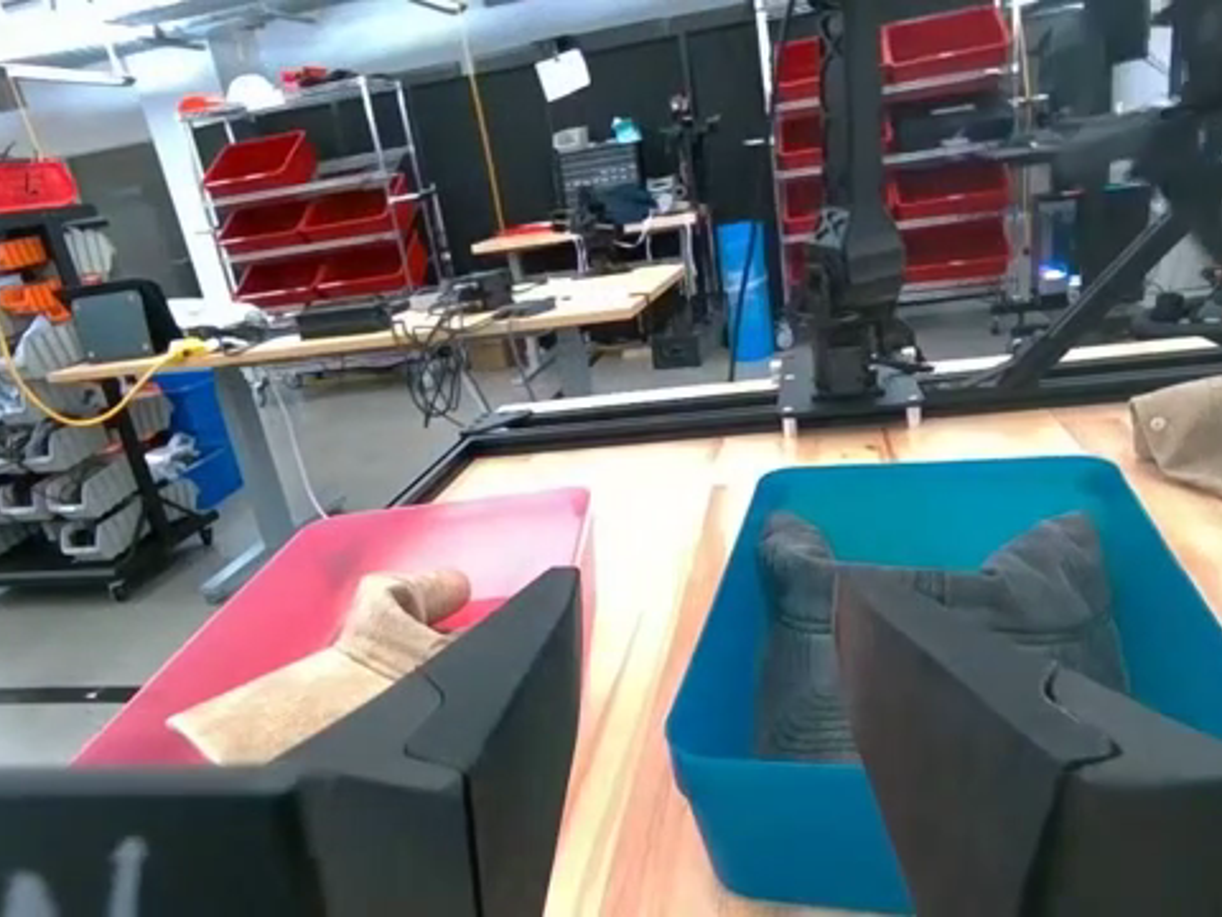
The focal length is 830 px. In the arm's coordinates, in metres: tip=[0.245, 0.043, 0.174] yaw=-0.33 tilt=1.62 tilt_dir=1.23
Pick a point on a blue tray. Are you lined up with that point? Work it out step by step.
Blue tray: pixel (787, 813)
Spot straight below the gripper: below the picture
Gap right in the picture ~ 0.020 m
Gap up in the picture ~ 0.130 m
Picture right, in the arm's axes = (cos(yaw), sin(yaw)) = (cos(-0.33), sin(-0.33)) = (0.946, -0.324)
Picture up, in the arm's axes = (-sin(yaw), cos(yaw)) = (0.324, 0.946)
Move = gap right * picture right + gap up * picture up = 0.020 * (0.946, -0.324) + 0.130 * (0.324, 0.946) = (0.061, 0.116) m
Goal = tip + move = (0.245, 0.043) + (0.061, 0.116) = (0.306, 0.159) m
Length of the move = sqrt(0.061**2 + 0.116**2) = 0.131 m
Lined up (within 0.02 m)? 0.131 >= 0.02, so no
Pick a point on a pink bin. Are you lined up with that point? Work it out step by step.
Pink bin: pixel (505, 536)
Spot straight below the gripper: below the picture
Gap right in the picture ~ -0.113 m
Gap up in the picture ~ 0.381 m
Picture right, in the arm's axes = (cos(yaw), sin(yaw)) = (cos(-0.33), sin(-0.33)) = (0.946, -0.324)
Picture up, in the arm's axes = (-sin(yaw), cos(yaw)) = (0.324, 0.946)
Move = gap right * picture right + gap up * picture up = -0.113 * (0.946, -0.324) + 0.381 * (0.324, 0.946) = (0.017, 0.397) m
Goal = tip + move = (0.245, 0.043) + (0.017, 0.397) = (0.262, 0.440) m
Length of the move = sqrt(0.017**2 + 0.397**2) = 0.397 m
Lined up (within 0.02 m)? 0.397 >= 0.02, so no
